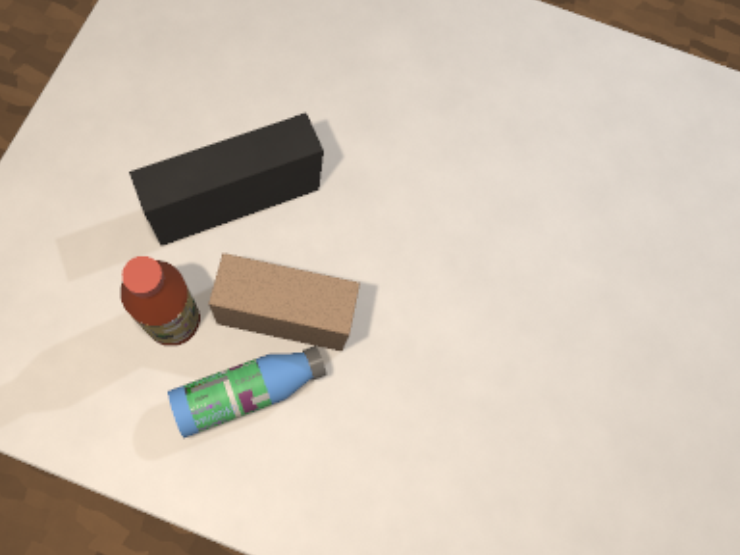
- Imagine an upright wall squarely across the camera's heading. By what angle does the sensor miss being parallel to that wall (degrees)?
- 72°
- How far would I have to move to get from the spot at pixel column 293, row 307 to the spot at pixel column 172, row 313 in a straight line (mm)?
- 104 millimeters
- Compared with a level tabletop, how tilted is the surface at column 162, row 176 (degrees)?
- 0°
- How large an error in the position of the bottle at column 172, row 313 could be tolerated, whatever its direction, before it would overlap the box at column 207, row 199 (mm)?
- 50 millimeters
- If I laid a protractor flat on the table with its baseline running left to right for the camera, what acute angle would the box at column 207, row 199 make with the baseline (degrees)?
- 24°
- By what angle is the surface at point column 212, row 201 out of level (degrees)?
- 90°
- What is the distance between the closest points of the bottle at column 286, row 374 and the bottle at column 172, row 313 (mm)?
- 43 millimeters
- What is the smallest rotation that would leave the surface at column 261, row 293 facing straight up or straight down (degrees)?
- 0°
